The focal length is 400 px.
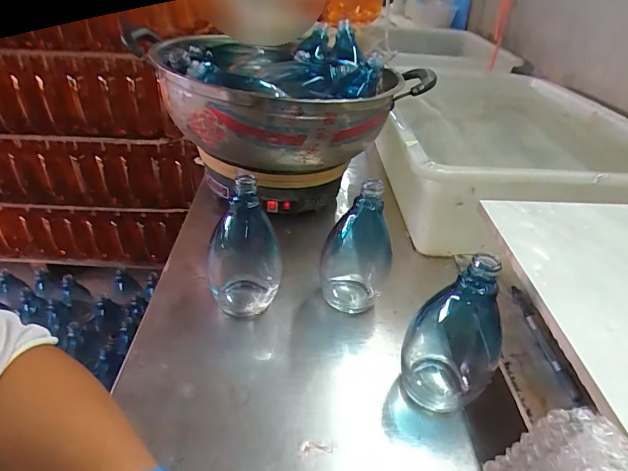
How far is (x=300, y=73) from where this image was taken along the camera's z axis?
55.2 centimetres

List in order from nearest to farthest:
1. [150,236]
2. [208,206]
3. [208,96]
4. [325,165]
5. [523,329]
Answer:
[523,329], [208,96], [325,165], [208,206], [150,236]

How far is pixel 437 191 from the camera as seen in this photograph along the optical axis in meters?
0.481

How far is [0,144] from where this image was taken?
1.198 metres

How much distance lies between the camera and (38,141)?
3.853 feet

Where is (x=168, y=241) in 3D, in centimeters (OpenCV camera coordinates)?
(-46.5, 2.0, 128.9)

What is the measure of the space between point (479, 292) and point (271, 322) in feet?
0.687

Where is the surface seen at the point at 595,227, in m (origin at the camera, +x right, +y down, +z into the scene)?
(0.262, -0.008, 0.375)

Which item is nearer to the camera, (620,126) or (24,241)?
(620,126)

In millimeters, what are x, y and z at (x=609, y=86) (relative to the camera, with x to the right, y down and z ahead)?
(616, -311, 840)

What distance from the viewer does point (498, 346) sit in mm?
324

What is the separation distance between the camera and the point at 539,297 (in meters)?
0.305

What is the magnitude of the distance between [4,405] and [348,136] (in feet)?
1.350

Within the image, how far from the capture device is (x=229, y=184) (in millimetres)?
567

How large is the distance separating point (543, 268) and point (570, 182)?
0.201 meters

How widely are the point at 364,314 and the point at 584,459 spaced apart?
0.862ft

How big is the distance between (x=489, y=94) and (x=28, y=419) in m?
0.960

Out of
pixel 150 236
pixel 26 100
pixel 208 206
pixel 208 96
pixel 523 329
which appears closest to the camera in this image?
pixel 523 329

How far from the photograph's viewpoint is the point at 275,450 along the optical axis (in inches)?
12.12

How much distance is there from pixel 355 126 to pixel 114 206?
3.235 feet

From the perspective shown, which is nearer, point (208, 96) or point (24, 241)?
point (208, 96)

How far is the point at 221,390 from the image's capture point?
0.350 m

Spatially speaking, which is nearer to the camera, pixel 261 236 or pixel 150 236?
pixel 261 236
